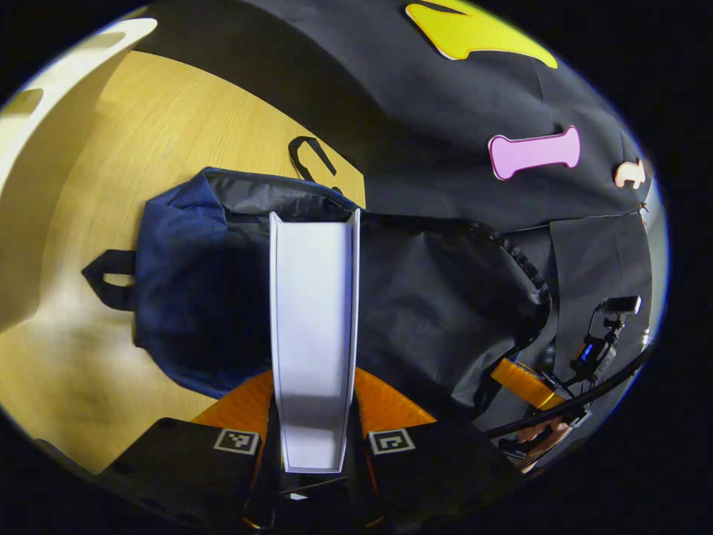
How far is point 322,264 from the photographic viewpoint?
0.10 m

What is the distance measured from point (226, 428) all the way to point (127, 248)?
0.732ft

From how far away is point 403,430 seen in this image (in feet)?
0.23

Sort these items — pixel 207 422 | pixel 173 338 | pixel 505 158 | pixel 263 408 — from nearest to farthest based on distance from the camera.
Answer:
pixel 207 422 → pixel 263 408 → pixel 173 338 → pixel 505 158

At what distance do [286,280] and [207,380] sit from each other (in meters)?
0.22

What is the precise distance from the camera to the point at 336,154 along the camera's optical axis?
1.647ft

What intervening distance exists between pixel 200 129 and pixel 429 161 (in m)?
0.46

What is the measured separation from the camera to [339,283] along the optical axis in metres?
0.10

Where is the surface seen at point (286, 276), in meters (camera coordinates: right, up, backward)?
(-0.029, -0.005, -0.098)

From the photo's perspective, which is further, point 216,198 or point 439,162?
point 439,162

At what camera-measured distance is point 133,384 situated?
142mm

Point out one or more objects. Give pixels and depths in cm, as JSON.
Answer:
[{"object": "book", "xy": [314, 320], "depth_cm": 10.0}, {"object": "blue schoolbag", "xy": [192, 289], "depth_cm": 21.2}]

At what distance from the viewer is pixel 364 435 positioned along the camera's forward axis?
2.83 inches

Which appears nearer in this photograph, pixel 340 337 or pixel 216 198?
pixel 340 337

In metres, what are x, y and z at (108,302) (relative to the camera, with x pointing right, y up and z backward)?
(-0.227, -0.039, -0.133)

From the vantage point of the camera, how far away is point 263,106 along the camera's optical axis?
1.038 ft

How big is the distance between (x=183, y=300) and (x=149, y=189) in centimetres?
14.8

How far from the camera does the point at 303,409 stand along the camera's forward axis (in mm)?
99
